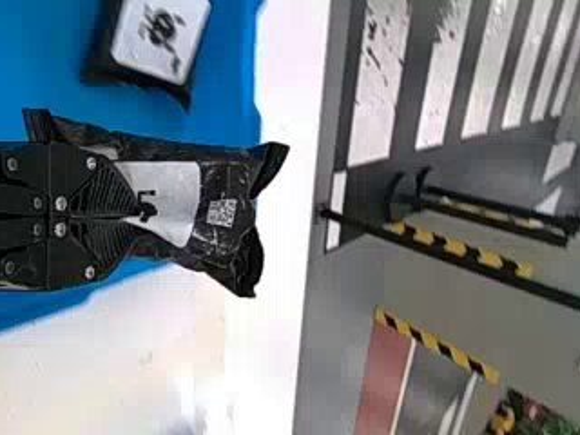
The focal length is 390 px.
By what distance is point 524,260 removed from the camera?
87.41 inches

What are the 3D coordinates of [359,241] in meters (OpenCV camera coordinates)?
(0.406, 0.145, 2.354)

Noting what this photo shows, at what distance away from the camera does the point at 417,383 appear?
4053mm

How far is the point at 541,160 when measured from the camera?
5423mm

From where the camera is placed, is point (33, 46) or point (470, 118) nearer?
point (33, 46)

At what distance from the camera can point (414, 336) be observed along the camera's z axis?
2641 millimetres

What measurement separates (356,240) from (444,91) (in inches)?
45.95

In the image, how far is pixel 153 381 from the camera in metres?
0.44

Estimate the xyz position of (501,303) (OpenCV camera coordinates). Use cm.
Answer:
(114.7, 47.2, 221.9)

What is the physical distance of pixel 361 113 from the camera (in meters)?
1.96

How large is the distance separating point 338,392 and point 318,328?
778mm

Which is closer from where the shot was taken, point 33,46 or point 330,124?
point 33,46

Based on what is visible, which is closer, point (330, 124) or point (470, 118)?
point (330, 124)

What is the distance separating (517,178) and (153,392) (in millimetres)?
5143

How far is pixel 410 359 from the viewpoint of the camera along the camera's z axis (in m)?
3.69

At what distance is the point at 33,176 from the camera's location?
13.8 cm

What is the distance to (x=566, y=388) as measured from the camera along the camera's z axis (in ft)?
6.88

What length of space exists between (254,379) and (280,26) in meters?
0.48

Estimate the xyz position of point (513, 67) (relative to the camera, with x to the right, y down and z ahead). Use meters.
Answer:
(1.909, -1.283, 3.477)

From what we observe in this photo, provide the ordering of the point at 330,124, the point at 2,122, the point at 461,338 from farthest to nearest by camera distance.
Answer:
1. the point at 461,338
2. the point at 330,124
3. the point at 2,122

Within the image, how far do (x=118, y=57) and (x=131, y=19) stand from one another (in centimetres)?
2.8

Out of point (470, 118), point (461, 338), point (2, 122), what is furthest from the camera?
point (470, 118)

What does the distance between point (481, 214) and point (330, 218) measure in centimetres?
90.1
